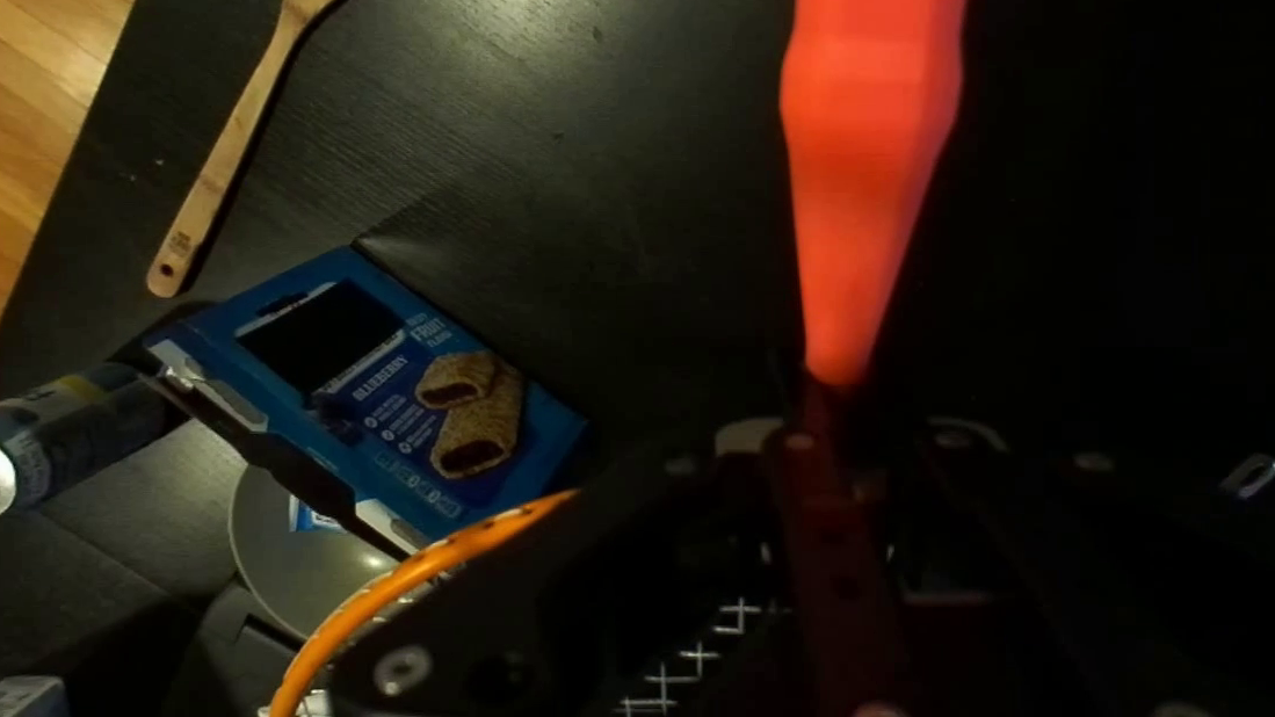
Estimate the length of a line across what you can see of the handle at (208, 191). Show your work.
Real size ≈ 20.9 cm
Edges: (156, 295), (298, 17)
Size in the image = √((298 − 156)² + (295 − 17)²) = 312 px
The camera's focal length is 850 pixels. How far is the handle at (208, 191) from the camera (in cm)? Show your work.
Distance from the camera = focal length × real size / size in the image = 850 × 20.9 / 312 = 56.9 cm
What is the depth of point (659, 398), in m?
0.56
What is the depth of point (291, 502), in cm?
56.2
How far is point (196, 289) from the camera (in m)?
0.57
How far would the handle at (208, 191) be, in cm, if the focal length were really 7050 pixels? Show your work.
Distance from the camera = focal length × real size / size in the image = 7050 × 20.9 / 312 = 472.3 cm
